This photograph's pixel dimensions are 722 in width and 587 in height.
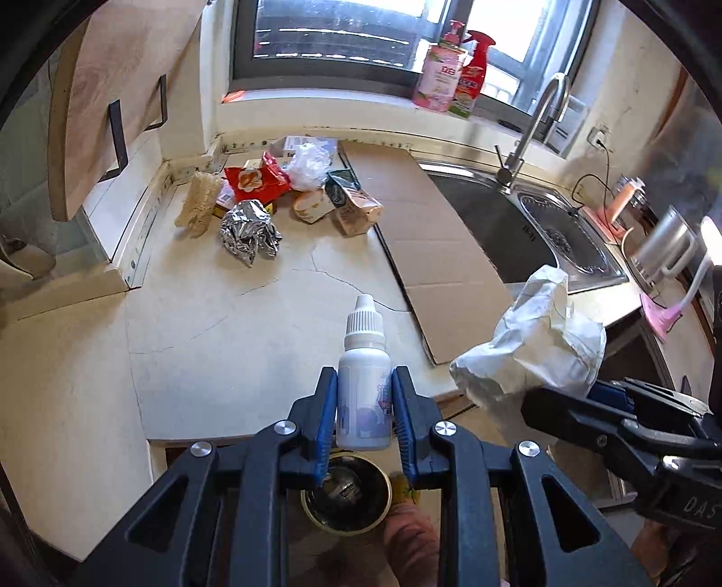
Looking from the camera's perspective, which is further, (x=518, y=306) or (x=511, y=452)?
(x=518, y=306)

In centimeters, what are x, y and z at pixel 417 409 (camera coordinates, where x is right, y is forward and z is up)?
(2.0, 8.9, -3.5)

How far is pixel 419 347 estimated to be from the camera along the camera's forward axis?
0.949 feet

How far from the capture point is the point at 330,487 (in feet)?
2.558

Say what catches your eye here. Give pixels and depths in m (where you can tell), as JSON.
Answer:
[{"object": "cream counter", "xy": [216, 325], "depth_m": 0.261}, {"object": "loofah", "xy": [198, 203], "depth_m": 0.295}, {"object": "clear plastic bag", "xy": [309, 164]}, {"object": "foil ball", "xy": [248, 228], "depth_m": 0.296}, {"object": "steel sink", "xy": [541, 225]}, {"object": "flat cardboard sheet", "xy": [429, 235], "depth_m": 0.393}]

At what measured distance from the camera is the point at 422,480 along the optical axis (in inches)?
2.52

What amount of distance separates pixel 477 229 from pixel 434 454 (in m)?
0.749

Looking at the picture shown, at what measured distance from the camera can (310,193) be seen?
36.3 centimetres

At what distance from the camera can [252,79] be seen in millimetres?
449

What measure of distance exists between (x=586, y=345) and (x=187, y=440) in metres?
0.293

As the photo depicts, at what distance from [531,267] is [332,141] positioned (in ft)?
1.705

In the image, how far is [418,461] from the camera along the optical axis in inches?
2.66

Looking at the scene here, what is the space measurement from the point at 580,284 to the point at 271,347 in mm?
574

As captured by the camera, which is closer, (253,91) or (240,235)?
(240,235)

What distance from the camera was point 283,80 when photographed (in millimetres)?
475

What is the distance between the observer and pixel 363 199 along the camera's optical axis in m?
0.352

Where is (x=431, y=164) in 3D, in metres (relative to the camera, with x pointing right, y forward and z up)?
(0.171, 0.589, 0.338)

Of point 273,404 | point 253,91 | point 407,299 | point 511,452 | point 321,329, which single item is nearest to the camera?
point 511,452
